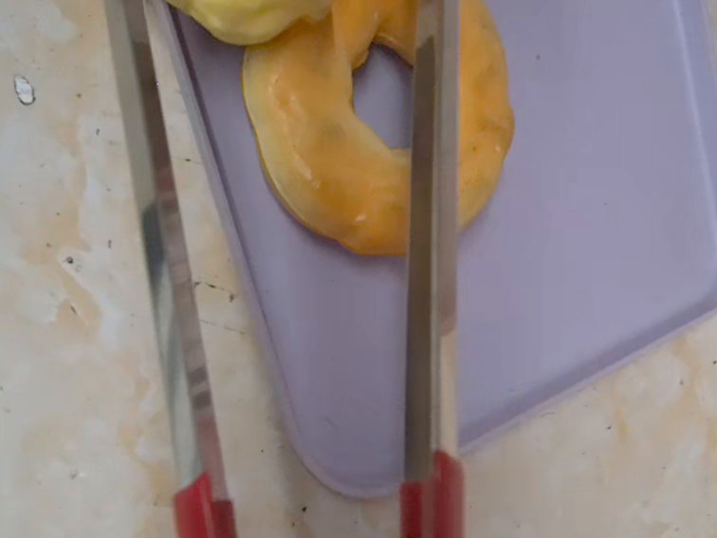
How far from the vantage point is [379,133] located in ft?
0.83

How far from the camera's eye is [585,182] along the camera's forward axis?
30.7cm

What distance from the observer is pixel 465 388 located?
26.3 cm

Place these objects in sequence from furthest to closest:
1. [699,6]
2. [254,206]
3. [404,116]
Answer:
1. [699,6]
2. [404,116]
3. [254,206]

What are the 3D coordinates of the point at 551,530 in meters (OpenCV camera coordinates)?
(0.089, 0.113, 0.285)

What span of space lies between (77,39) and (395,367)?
151 mm

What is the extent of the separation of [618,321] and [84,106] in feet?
0.81

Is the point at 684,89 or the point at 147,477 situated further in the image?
the point at 684,89

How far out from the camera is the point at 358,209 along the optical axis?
0.22 m

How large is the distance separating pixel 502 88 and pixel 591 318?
0.370ft

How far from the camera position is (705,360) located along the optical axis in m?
0.34

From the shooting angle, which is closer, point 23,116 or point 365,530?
point 23,116

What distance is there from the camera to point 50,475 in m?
0.19

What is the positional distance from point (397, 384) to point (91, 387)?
113 mm

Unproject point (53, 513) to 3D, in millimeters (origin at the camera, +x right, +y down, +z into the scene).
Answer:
(-95, 71, 187)

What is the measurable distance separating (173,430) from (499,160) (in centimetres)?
14.9

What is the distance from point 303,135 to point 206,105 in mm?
38

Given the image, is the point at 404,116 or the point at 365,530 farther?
the point at 404,116

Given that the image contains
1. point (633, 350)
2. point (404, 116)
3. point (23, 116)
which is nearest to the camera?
point (23, 116)

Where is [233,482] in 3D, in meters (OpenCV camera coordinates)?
(-0.044, 0.071, 0.215)

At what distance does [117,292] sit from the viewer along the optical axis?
0.668 feet

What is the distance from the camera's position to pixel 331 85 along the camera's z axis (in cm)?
21.6

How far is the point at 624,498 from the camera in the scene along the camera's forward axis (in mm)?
309
